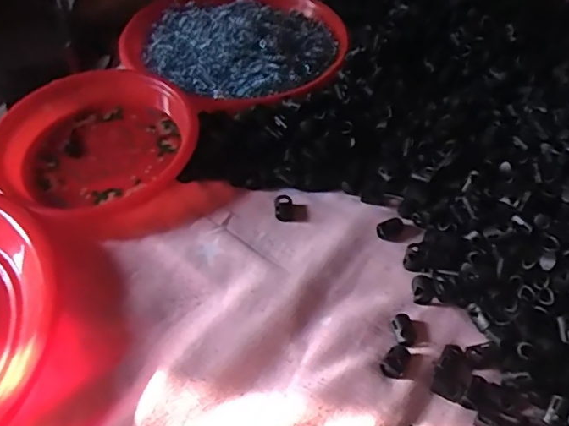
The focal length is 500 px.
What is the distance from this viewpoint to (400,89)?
0.475 m

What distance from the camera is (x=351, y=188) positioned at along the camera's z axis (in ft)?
1.355

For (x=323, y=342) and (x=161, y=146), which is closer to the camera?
(x=323, y=342)

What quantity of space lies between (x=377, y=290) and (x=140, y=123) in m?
0.254

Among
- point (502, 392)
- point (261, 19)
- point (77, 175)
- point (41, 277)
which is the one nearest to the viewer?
point (502, 392)

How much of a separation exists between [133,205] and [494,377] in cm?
28.5

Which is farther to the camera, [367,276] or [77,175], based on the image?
[77,175]

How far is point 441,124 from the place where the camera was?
0.432m

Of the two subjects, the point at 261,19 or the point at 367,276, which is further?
the point at 261,19

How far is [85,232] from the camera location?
0.376 metres

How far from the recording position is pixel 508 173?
0.380m

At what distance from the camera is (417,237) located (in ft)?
1.240

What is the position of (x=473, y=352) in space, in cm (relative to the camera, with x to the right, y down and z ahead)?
(12.4, 9.1, 31.7)

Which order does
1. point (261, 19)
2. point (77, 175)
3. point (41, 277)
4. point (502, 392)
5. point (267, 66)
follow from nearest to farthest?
point (502, 392)
point (41, 277)
point (77, 175)
point (267, 66)
point (261, 19)

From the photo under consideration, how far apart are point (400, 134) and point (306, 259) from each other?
0.145 meters

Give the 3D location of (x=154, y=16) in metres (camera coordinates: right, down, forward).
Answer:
(-0.137, -0.209, 0.564)

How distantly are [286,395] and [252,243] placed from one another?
0.397 feet

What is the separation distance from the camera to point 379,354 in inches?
12.50

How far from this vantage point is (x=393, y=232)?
386 millimetres

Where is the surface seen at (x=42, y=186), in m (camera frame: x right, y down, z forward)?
(-0.193, -0.020, 0.419)

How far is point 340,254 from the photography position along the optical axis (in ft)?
1.224

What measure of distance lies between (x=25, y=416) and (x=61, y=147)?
9.10 inches

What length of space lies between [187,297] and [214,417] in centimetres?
8.7
